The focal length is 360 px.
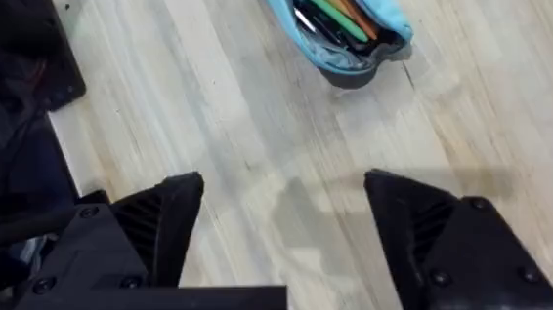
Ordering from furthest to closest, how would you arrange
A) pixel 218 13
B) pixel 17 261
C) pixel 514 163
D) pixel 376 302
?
1. pixel 17 261
2. pixel 218 13
3. pixel 376 302
4. pixel 514 163

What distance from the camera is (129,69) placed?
46.9 cm

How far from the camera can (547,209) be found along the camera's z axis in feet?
1.180

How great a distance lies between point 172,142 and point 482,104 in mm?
360

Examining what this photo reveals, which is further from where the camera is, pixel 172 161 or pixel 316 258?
pixel 172 161

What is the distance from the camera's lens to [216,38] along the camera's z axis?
0.440 m

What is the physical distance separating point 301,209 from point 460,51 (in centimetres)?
24.5

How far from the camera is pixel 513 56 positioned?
1.194 feet

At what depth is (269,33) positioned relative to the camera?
0.424 meters

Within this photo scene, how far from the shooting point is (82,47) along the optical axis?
484 mm

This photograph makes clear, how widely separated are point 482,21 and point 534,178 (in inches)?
6.77

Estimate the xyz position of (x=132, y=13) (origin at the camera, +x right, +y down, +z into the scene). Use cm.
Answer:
(-18.7, -18.5, 46.6)

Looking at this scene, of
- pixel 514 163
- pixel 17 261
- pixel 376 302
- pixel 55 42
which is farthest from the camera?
pixel 17 261

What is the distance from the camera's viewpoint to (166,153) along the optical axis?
459mm

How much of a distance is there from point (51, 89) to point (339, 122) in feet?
1.268

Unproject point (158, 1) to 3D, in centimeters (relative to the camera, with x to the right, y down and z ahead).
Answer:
(-15.0, -19.6, 45.6)

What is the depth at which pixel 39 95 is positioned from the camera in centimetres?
48.9

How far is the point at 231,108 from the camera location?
0.437 meters

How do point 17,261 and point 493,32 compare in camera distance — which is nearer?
point 493,32

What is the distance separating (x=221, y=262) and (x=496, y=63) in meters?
0.384

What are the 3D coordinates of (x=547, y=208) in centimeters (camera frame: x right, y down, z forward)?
(27.7, 5.4, 36.0)

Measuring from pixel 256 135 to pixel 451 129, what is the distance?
218mm

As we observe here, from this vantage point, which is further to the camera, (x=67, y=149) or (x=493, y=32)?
(x=67, y=149)
